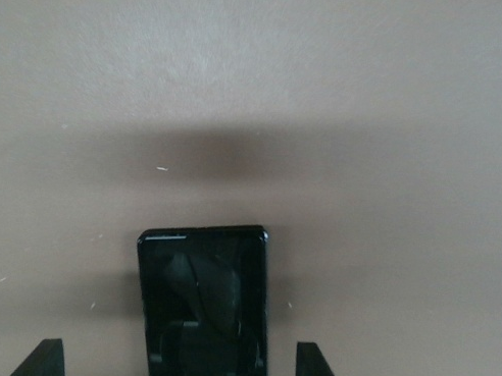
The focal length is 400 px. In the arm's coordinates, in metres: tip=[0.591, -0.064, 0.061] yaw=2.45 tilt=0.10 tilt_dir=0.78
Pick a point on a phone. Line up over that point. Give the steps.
Phone: pixel (205, 339)
Going straight down, the gripper lands at: (189, 296)
Gap right in the image ≈ 0.007 m
Gap up in the image ≈ -0.026 m
Image right, in the arm's axes = (cos(yaw), sin(yaw)) = (cos(2.45), sin(2.45)) = (-0.770, 0.638)
Image up, in the arm's axes = (-sin(yaw), cos(yaw)) = (-0.638, -0.770)
Move = gap right × image right + gap up × image up = 0.007 × (-0.770, 0.638) + (-0.026) × (-0.638, -0.770) = (0.011, 0.024) m
New position = tip + move = (0.591, -0.064) + (0.011, 0.024) = (0.602, -0.040) m
Distance to move = √(0.011² + 0.024²) = 0.026 m
Already lined up (within 0.02 m)? 0.026 ≥ 0.02, so no
